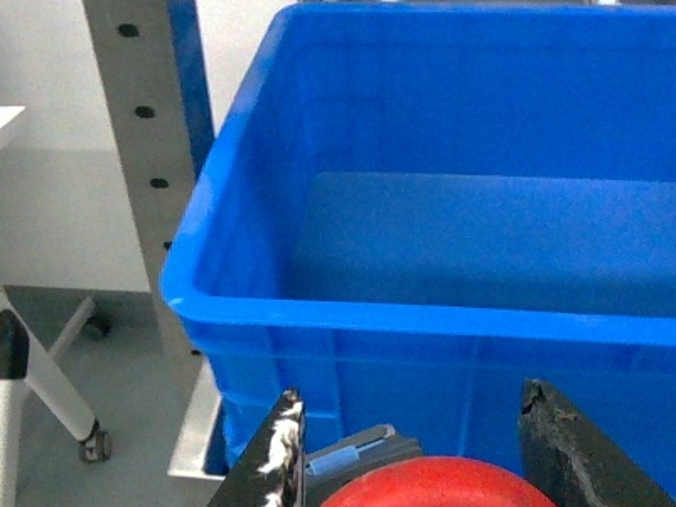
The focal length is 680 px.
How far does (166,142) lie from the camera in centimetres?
42.6

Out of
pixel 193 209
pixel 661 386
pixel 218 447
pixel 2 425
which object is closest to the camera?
pixel 661 386

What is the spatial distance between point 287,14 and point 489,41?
157 mm

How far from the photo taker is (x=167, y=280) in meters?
0.312

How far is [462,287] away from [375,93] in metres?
0.178

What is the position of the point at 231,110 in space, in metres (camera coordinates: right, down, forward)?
(-0.065, -0.088, 0.423)

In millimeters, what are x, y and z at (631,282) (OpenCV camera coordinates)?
(226, 22, 518)

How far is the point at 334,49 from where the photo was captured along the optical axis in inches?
21.51

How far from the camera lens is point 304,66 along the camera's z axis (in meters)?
0.552

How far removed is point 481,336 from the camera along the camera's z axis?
27.8 centimetres

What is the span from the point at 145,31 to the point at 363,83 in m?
0.220

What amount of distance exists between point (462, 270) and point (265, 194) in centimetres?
17.5

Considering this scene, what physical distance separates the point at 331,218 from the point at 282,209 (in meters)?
0.082

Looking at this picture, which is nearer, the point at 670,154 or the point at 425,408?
the point at 425,408

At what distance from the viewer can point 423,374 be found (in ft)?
1.026

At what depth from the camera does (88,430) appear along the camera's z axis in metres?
1.296

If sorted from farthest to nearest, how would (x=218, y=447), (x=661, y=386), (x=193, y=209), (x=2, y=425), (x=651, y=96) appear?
(x=2, y=425)
(x=651, y=96)
(x=218, y=447)
(x=193, y=209)
(x=661, y=386)

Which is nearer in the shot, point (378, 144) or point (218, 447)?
point (218, 447)

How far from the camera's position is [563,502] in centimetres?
8.1

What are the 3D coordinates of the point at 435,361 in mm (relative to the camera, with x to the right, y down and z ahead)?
(44, 48, 304)

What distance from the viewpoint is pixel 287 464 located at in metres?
0.076

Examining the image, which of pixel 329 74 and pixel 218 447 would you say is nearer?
pixel 218 447

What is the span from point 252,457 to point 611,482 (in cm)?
4.0
